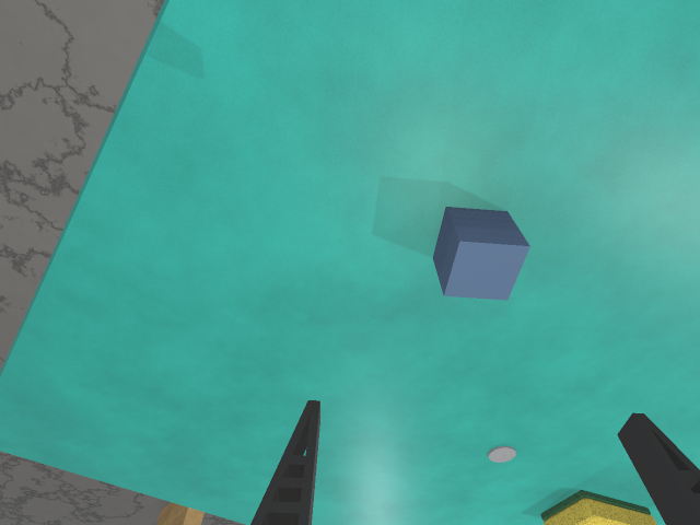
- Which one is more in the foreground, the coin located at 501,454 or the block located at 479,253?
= block
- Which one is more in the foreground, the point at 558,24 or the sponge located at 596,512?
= point at 558,24
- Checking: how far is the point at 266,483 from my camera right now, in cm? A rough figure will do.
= 37
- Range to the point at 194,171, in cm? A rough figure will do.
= 19
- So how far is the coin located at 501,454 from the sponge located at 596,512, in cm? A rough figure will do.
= 12
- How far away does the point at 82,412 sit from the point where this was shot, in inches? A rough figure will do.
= 12
